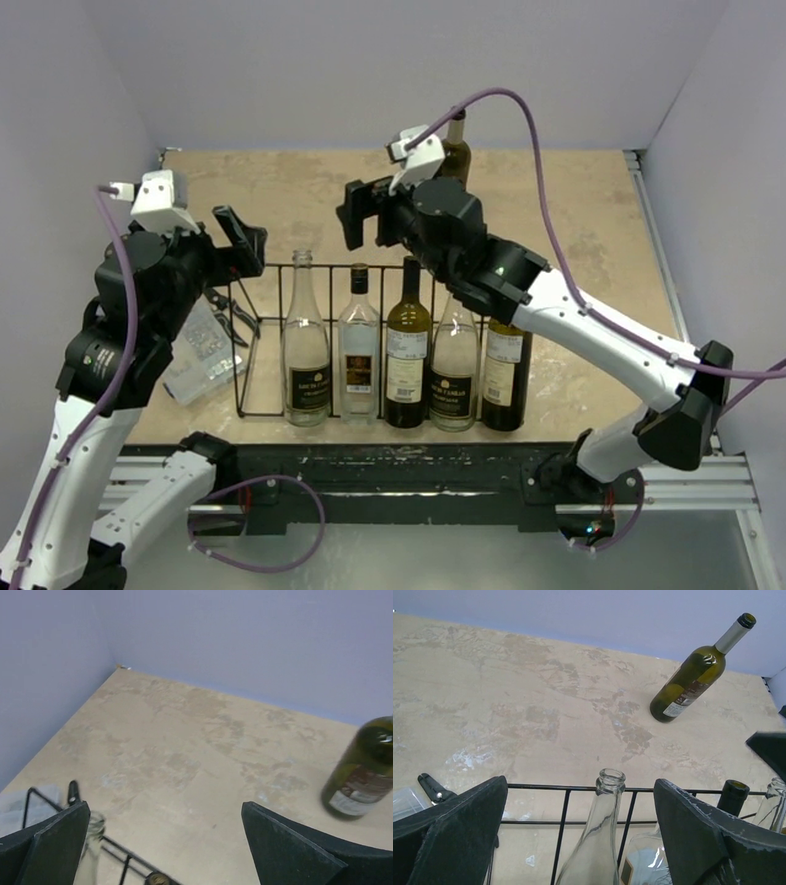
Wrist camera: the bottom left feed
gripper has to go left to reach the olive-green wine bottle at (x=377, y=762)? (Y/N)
N
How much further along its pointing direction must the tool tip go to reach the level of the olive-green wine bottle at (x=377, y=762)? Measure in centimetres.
13.6 cm
